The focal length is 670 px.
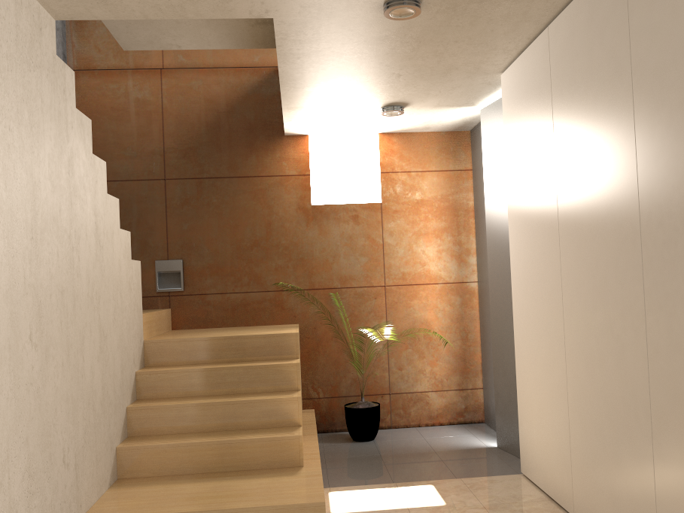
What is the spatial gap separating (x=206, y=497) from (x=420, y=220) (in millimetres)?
3119

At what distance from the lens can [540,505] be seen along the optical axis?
350cm

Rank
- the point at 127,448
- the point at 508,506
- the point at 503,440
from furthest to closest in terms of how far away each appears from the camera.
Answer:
the point at 503,440 → the point at 127,448 → the point at 508,506

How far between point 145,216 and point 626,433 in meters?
4.15

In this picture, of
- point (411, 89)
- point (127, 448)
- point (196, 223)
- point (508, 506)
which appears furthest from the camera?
point (196, 223)

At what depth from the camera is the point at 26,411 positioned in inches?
102

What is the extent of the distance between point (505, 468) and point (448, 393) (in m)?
1.38

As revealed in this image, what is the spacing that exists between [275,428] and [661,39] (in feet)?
9.66

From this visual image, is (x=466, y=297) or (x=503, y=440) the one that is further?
(x=466, y=297)

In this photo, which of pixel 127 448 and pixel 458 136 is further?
pixel 458 136

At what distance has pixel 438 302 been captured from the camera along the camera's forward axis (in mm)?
5704

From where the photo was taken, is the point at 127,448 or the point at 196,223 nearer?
the point at 127,448

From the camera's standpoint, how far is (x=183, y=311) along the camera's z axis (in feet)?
18.3

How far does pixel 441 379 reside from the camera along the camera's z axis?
568cm

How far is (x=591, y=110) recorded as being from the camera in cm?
292

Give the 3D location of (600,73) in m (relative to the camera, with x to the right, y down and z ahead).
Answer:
(1.10, -0.78, 2.82)

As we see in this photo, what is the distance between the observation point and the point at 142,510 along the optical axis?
322 centimetres

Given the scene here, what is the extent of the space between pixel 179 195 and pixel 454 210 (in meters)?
2.33

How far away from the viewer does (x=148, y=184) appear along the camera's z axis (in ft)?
18.3

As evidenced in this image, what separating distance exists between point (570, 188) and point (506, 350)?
1.80 m

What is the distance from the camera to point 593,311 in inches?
117

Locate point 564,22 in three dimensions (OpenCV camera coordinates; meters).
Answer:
(1.06, -1.12, 3.17)

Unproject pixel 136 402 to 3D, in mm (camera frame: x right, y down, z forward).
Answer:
(-1281, 914, 4183)
